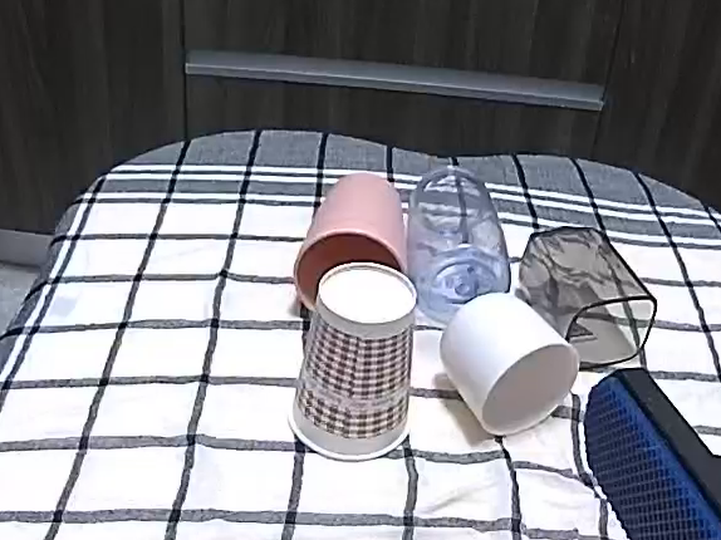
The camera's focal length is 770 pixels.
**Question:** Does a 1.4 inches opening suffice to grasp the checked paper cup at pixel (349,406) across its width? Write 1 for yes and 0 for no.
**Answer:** 0

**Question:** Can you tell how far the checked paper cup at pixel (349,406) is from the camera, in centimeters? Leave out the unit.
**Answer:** 39.5

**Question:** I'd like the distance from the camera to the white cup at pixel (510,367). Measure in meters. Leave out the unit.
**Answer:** 0.392

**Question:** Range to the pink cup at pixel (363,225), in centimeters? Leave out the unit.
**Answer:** 49.2

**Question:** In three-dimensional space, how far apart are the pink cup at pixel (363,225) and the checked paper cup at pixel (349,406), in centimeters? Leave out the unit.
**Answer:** 13.3

